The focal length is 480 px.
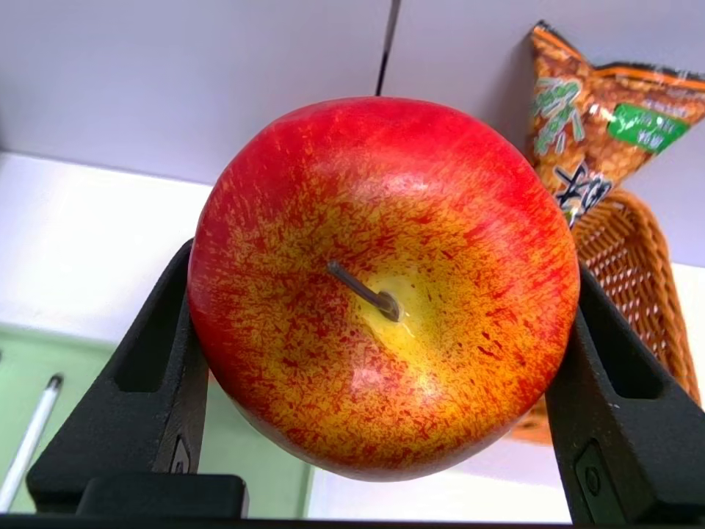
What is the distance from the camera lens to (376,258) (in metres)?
0.083

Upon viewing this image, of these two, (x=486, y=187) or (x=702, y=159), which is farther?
(x=702, y=159)

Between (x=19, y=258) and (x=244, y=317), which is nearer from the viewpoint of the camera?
(x=244, y=317)

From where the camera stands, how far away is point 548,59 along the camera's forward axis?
27.7 cm

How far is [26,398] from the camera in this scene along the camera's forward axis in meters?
0.315

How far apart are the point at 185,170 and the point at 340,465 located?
38.3 cm

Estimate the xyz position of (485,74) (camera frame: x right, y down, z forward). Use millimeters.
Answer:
(83, -118, 303)

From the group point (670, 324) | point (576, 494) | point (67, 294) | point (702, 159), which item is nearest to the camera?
point (576, 494)

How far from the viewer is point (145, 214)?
0.415m

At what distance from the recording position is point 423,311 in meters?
0.085

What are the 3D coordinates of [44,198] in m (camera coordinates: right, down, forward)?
(-0.276, -0.060, 0.413)

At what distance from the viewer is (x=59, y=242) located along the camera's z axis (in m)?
0.390

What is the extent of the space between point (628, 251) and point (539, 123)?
133 mm

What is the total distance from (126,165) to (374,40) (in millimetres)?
260

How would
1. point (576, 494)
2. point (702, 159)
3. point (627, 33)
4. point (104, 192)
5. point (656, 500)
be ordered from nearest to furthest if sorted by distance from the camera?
point (656, 500) < point (576, 494) < point (627, 33) < point (702, 159) < point (104, 192)

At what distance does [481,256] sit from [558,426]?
0.045 metres

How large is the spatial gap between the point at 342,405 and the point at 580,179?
9.72 inches

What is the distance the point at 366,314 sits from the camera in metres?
0.085

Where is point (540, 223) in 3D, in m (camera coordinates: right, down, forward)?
(0.033, -0.007, 0.086)

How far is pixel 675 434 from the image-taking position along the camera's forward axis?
0.255 feet

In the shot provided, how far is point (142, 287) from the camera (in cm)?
37.7

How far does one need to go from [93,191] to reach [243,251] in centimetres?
40.6
